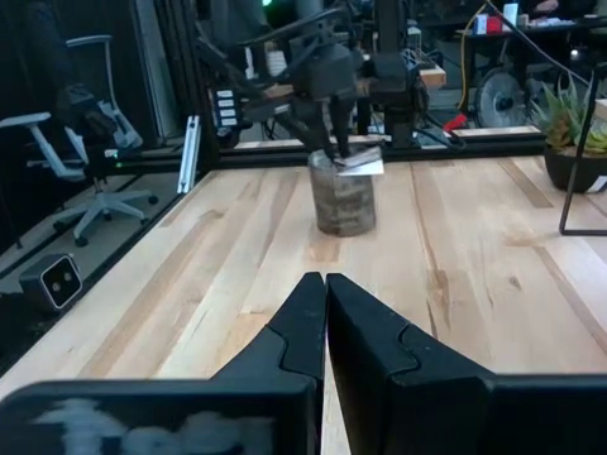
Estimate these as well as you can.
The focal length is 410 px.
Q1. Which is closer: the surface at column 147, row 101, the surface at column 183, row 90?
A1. surface at column 183, row 90

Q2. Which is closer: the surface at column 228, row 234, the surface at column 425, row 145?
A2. surface at column 228, row 234

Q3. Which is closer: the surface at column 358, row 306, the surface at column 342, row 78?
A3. surface at column 358, row 306

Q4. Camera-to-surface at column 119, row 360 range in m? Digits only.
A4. 0.352

